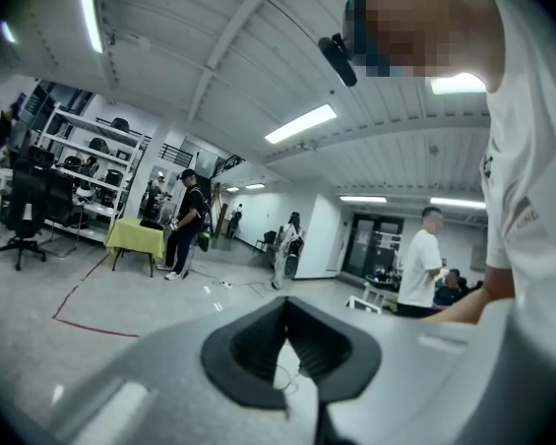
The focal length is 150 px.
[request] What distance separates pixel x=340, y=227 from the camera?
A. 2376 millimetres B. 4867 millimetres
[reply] B. 4867 millimetres
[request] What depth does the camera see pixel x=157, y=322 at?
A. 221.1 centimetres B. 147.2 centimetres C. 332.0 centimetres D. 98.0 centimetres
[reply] D. 98.0 centimetres
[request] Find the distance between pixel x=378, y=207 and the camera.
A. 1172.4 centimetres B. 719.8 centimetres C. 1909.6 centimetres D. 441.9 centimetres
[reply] D. 441.9 centimetres
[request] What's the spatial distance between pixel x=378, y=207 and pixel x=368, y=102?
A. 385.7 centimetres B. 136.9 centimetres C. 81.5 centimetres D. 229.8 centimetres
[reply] A. 385.7 centimetres
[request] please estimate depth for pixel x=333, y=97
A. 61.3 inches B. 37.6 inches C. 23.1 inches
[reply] A. 61.3 inches
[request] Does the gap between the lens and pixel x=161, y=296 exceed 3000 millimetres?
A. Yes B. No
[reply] B. No
